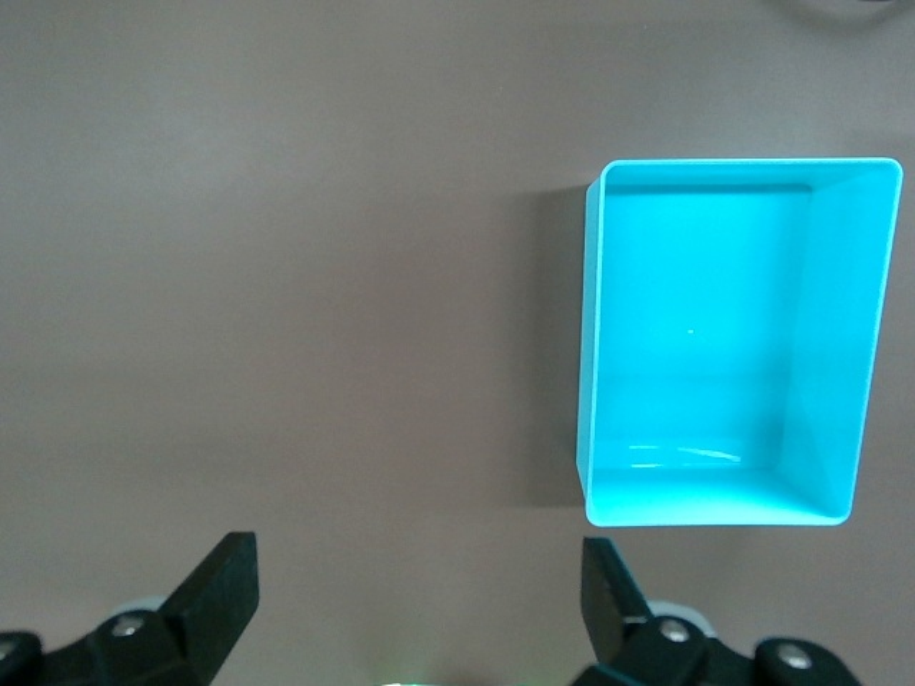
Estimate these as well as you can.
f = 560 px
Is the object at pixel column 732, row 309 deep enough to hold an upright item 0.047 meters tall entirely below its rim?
Yes
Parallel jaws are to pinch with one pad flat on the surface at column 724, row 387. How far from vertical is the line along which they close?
1°
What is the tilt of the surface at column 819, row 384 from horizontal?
86°
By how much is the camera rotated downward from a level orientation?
78°
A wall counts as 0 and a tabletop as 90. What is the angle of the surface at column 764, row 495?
0°
